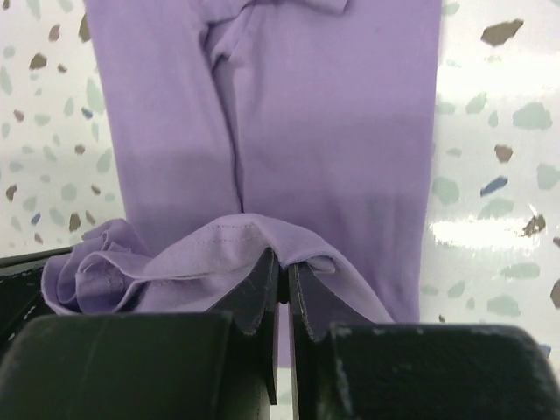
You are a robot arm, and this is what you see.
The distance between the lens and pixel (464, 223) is 22 cm.
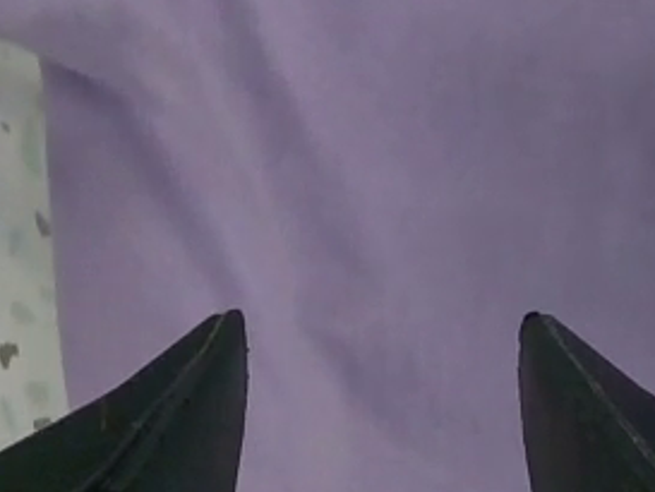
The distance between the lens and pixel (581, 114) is 19 cm.
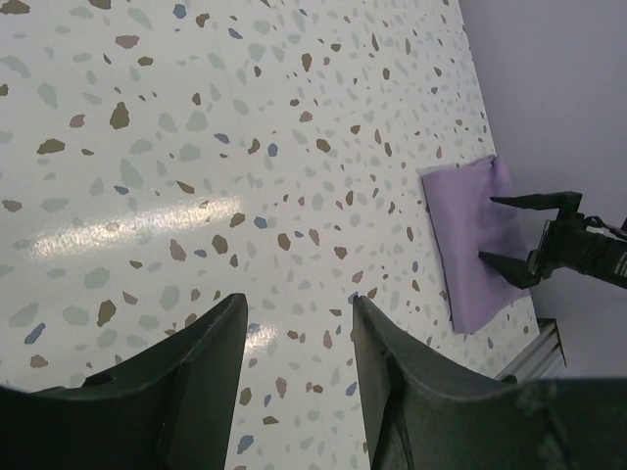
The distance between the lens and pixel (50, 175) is 29 cm.
